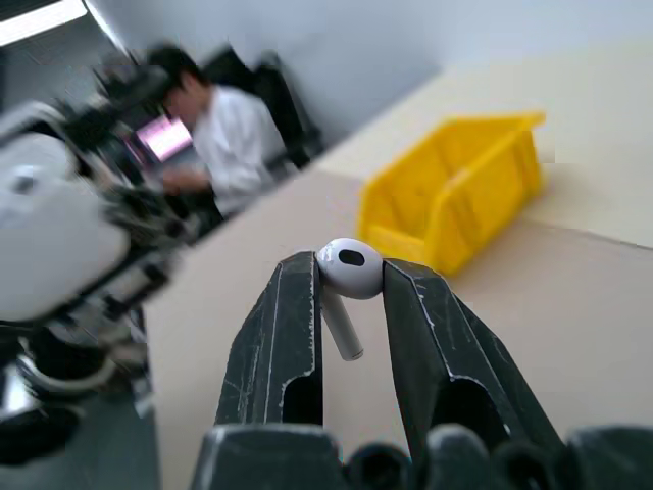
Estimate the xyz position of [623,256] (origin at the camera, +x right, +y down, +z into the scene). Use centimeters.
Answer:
(21.1, 0.8, 27.7)

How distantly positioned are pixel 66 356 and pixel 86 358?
0.050ft

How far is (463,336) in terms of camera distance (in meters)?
0.064

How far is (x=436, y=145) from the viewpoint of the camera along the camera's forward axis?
44.1 cm

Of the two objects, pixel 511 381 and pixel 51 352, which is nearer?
pixel 511 381

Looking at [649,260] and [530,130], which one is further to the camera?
[530,130]

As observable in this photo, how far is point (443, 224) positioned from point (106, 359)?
12.35 inches

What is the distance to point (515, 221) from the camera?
35.0 centimetres

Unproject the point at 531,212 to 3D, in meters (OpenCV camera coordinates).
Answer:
(0.184, -0.028, 0.350)

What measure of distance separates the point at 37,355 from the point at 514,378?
1.218 ft

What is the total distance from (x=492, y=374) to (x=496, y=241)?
0.308 m

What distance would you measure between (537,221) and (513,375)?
321mm

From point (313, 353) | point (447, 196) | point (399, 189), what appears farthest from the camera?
point (399, 189)

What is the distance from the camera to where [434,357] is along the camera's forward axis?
0.062 meters

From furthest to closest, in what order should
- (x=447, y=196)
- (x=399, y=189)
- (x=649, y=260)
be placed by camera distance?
(x=399, y=189) > (x=447, y=196) > (x=649, y=260)

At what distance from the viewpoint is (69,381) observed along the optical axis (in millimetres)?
340

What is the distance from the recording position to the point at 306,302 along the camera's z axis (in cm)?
7.0

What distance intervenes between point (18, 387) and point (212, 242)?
37.4 centimetres

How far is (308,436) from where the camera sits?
0.048 meters

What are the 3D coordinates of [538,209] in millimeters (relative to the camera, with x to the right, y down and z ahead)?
(190, -31, 349)

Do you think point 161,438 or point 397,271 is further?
point 161,438

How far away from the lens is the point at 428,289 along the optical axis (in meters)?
0.073

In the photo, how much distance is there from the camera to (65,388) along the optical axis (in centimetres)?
34.0
